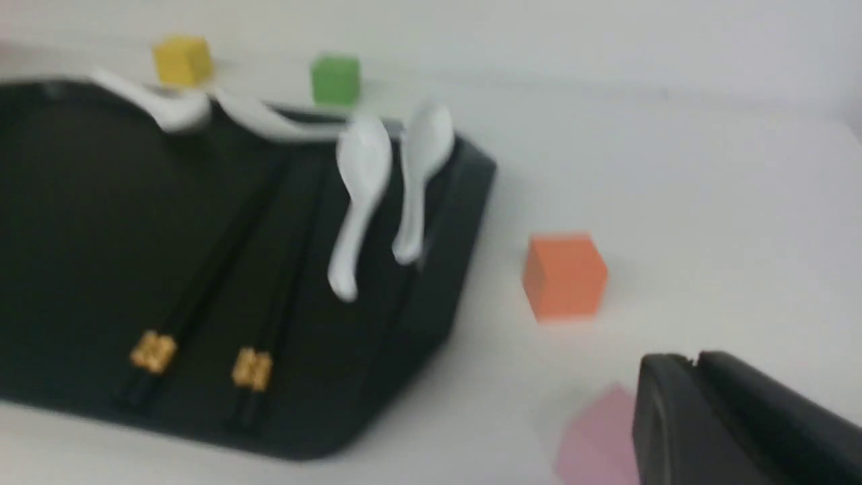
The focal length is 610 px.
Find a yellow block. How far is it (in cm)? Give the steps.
Location: (180, 54)
Opposite edges: (156, 67), (209, 54)
Span in the image = sqrt((209 - 156)**2 + (67 - 54)**2) = 55 px
Actual span ~ 4.8 cm
Depth = focal length * actual span / span in the image = 610 * 4.8 / 55 = 53.2 cm
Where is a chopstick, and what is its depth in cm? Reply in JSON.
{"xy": [153, 352], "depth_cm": 30.2}
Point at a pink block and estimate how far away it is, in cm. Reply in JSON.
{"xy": [597, 448], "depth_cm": 23.6}
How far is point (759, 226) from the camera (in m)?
0.428
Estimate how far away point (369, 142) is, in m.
0.432
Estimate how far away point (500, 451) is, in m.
0.270
